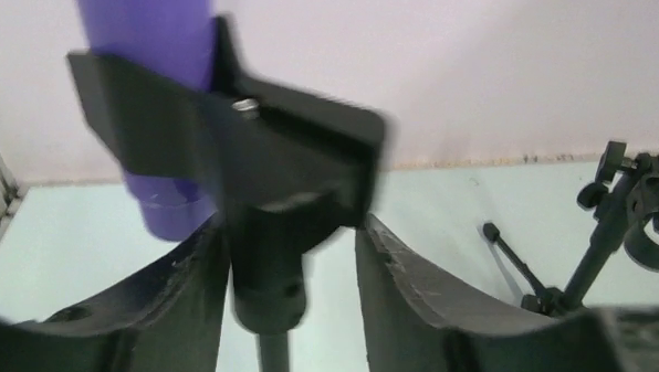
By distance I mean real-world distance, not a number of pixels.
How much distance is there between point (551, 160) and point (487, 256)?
0.689 ft

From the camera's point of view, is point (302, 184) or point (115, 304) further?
point (302, 184)

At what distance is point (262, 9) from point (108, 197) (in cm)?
27.6

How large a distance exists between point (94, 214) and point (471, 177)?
1.432 feet

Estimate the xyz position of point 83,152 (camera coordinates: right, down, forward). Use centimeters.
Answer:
(-29.2, -3.9, 54.4)

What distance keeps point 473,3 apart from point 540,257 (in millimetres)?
264

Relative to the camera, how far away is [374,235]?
124 millimetres

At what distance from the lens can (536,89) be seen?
0.563 metres

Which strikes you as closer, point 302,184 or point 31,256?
point 302,184

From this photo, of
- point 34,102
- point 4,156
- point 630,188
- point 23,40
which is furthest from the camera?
point 4,156

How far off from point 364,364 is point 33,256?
34.3 centimetres

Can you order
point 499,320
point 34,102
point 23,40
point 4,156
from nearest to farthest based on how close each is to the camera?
point 499,320 < point 23,40 < point 34,102 < point 4,156

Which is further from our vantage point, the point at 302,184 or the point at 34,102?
the point at 34,102

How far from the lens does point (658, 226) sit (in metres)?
0.273

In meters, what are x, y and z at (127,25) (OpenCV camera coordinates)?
(-0.047, -0.037, 0.107)

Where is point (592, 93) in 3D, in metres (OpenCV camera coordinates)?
(0.309, -0.110, 0.574)

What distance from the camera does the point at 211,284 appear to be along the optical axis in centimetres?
11.4

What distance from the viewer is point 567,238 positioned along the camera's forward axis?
0.509 metres

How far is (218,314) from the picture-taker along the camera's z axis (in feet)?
0.405

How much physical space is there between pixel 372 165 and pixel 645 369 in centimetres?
8.0

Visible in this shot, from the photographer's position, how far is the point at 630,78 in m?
0.568

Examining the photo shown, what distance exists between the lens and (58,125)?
51.5 centimetres

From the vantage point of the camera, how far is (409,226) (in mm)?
516
